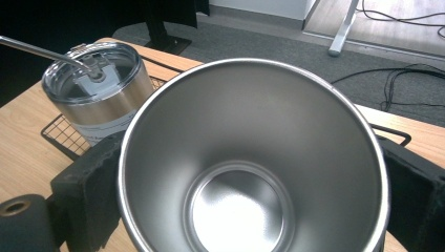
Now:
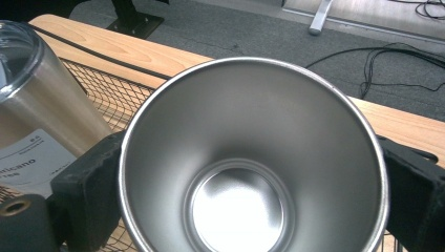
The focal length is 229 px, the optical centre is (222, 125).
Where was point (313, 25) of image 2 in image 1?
[332, 47]
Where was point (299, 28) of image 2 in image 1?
[319, 50]
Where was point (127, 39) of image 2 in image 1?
[170, 57]
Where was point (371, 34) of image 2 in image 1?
[391, 55]
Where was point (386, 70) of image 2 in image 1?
[408, 90]
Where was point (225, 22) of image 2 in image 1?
[247, 44]
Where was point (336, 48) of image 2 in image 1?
[355, 69]
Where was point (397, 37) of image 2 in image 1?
[418, 58]
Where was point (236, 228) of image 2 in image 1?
hidden
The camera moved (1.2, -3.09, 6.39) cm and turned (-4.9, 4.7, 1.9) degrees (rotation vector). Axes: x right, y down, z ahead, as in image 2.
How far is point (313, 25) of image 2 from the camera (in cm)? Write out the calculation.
Same point in image 1: (332, 47)
Lens distortion: small
Without the rotation = (332, 47) rotated by (4.9, -4.7, -1.9) degrees = (310, 24)
Shift in x = 310 - 313 = -3 px, too small to triangulate
Depth by eye ≈ 135.3 cm
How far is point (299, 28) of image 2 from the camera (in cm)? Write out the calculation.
Same point in image 1: (319, 50)
Lens distortion: small
Without the rotation = (319, 50) rotated by (4.9, -4.7, -1.9) degrees = (297, 27)
Shift in x = 297 - 299 = -2 px, too small to triangulate
Depth by eye ≈ 140.4 cm
